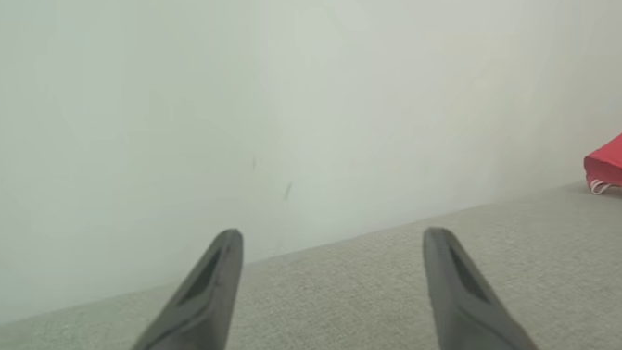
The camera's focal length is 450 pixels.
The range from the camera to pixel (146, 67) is 402 mm.
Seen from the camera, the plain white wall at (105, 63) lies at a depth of 386 mm.
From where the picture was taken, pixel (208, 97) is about 430 mm away.
